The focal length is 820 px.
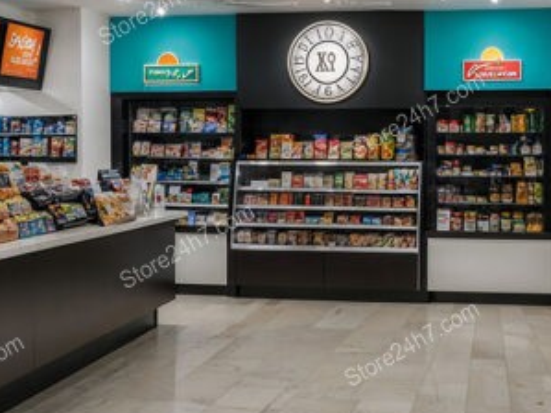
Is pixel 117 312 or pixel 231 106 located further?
pixel 231 106

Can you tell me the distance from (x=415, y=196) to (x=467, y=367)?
330cm

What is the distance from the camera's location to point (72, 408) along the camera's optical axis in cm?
523

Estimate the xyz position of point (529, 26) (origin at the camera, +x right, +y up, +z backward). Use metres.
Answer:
(2.82, 1.99, -8.96)

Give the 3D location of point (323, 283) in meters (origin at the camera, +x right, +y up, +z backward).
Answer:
(0.55, -0.87, -9.37)

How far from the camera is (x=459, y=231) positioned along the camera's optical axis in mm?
9167

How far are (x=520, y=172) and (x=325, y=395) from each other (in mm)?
4664

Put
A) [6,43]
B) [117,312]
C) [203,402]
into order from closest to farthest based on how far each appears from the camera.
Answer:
[203,402], [117,312], [6,43]

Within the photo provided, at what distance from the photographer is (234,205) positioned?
31.4ft

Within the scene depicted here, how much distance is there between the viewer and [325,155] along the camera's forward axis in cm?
948

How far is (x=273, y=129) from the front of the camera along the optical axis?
9981 mm

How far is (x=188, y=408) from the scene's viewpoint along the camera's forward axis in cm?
522

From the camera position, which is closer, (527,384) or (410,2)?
(527,384)

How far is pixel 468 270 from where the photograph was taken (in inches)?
362

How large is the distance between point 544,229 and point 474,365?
3334 mm

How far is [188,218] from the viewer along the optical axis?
987cm

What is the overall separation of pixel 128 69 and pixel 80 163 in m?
1.35

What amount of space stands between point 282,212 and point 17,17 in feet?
12.3

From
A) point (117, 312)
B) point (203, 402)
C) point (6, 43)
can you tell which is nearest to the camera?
point (203, 402)

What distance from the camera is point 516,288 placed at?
29.8 feet

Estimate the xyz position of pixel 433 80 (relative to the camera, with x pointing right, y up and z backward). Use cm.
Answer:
(179, 143, -915)

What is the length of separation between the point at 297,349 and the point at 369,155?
10.5 feet

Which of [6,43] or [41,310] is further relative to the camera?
[6,43]
